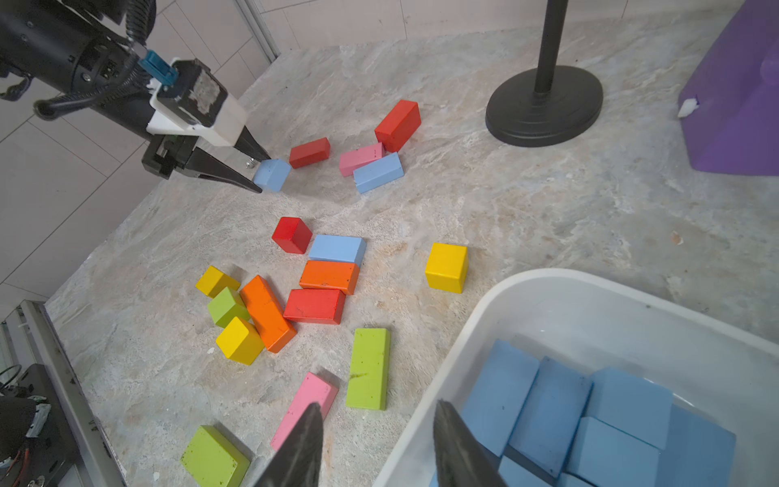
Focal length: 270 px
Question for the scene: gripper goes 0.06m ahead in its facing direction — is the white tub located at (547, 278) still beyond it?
yes
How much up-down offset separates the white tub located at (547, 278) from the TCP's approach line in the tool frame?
0.001m up
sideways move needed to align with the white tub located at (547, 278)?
0.105m right
